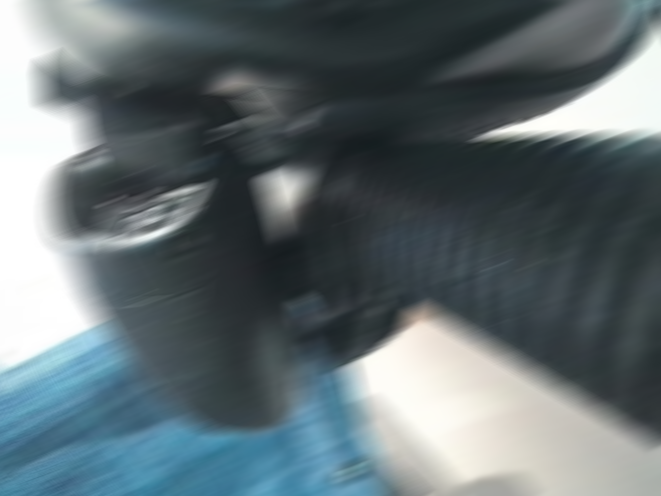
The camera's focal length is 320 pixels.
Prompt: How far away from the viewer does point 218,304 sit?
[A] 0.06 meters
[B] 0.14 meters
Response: A

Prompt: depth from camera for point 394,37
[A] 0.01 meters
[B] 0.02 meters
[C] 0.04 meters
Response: C

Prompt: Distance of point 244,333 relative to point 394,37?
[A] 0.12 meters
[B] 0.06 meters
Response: B

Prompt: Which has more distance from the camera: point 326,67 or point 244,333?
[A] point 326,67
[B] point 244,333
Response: B

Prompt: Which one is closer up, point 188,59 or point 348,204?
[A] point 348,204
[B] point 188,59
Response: B

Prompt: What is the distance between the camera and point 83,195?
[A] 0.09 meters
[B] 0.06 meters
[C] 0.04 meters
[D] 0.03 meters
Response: B

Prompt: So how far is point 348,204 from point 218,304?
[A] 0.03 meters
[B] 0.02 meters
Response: A

